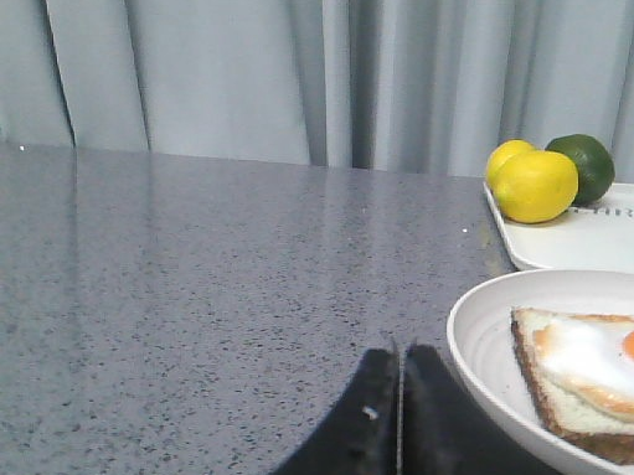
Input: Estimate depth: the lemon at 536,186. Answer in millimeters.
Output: 509 millimeters
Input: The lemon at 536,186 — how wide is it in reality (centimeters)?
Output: 7.2 centimeters
